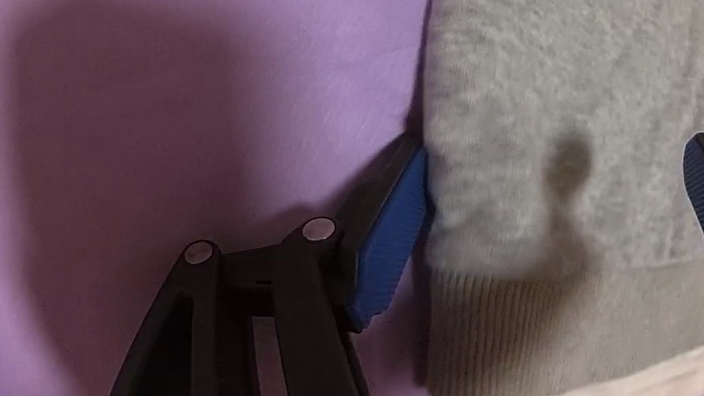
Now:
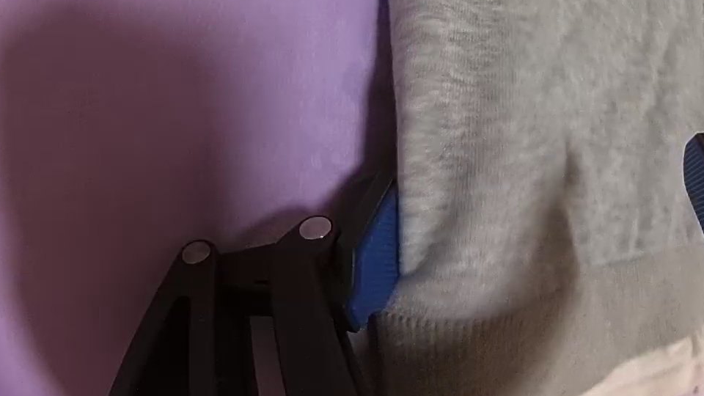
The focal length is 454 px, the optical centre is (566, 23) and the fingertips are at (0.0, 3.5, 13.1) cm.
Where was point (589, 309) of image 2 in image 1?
[627, 302]
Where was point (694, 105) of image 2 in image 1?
out of view
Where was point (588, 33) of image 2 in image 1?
[636, 58]
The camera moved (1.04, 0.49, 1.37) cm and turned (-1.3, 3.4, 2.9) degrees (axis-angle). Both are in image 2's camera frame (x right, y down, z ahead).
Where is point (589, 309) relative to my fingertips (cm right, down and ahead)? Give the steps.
In image 1: (627, 302)
Lens distortion: too large to triangulate
Depth ≈ 12.1 cm
Right of the camera ≈ 0.7 cm
Down from the camera ≈ 8.9 cm
Offset = (right, down, depth) - fingertips = (0.7, 8.9, 12.1) - (0.0, 3.5, 13.1) = (0.7, 5.4, -1.0) cm
If I closed now, would that point be between the fingertips? no
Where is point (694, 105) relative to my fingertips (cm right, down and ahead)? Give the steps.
In image 1: out of view, so can't triangulate
Depth ≈ 22.1 cm
Right of the camera ≈ 6.5 cm
Down from the camera ≈ 4.1 cm
Offset = (right, down, depth) - fingertips = (6.5, 4.1, 22.1) - (0.0, 3.5, 13.1) = (6.5, 0.6, 9.0) cm
If I closed now, would that point be between the fingertips? no
